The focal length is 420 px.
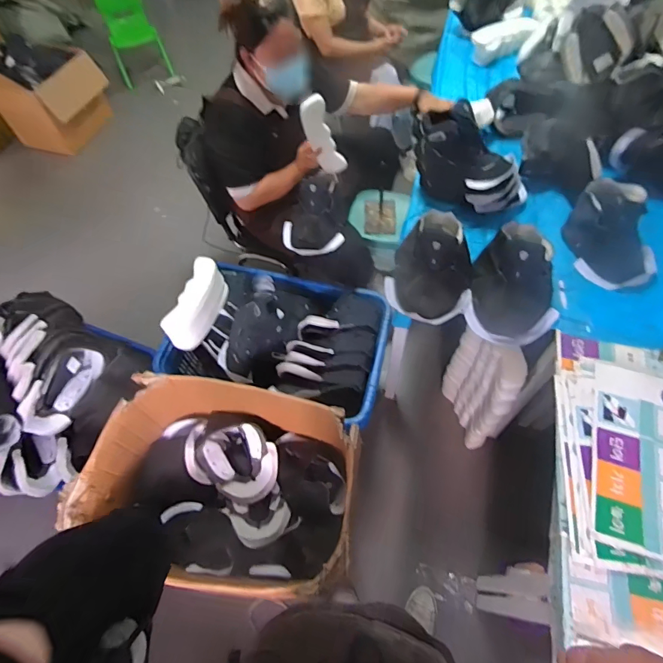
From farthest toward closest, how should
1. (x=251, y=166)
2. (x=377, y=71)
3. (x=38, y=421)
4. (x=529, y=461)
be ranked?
(x=377, y=71) > (x=529, y=461) > (x=251, y=166) > (x=38, y=421)

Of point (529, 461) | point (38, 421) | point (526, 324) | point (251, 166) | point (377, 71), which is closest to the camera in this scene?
point (526, 324)

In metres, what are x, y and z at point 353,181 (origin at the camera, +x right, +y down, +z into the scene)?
(0.087, -0.596, 1.682)

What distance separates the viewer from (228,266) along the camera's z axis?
1.609 meters

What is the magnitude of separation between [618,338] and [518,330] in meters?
0.234

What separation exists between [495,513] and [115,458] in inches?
57.52

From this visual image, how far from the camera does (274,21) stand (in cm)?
119.3

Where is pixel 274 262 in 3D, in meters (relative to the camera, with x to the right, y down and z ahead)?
(-0.244, -0.292, 1.802)

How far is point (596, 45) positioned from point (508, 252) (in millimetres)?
909

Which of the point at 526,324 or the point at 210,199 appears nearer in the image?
the point at 526,324

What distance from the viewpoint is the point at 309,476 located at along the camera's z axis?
136.7cm

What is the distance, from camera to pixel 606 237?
115.9cm

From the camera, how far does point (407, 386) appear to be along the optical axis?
1875 mm

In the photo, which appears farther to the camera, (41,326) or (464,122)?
(41,326)

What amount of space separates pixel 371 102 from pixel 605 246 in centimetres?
95.0

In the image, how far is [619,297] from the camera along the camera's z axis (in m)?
1.121

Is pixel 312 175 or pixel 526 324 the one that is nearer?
pixel 526 324

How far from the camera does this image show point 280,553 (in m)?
1.330

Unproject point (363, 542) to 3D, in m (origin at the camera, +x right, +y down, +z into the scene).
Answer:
(0.113, 0.747, 1.497)

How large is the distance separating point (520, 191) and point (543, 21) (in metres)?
1.017

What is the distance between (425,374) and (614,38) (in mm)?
1323

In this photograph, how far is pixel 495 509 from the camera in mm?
1761

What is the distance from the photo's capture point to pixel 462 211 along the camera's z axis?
4.250ft
